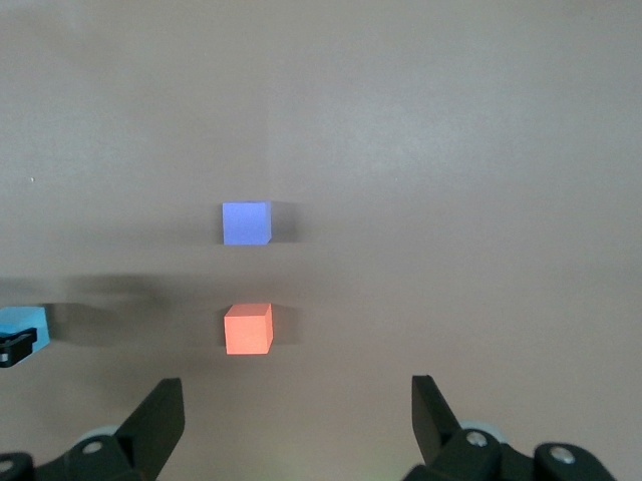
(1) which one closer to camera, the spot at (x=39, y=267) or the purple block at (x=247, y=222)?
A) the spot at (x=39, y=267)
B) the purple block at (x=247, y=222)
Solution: B)
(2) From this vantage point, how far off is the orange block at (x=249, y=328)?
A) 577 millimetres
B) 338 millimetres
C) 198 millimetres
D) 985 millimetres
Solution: A)
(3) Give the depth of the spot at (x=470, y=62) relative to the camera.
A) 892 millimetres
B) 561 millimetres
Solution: B)
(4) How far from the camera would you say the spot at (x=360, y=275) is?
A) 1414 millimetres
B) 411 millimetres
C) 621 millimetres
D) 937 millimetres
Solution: C)
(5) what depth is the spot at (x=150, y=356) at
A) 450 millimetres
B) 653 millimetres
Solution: B)
